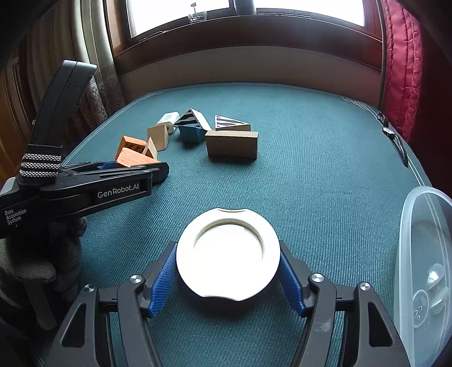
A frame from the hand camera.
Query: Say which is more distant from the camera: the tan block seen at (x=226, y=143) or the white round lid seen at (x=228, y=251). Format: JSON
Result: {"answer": "tan block"}
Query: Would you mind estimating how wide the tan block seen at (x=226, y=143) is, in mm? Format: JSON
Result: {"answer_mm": 30}
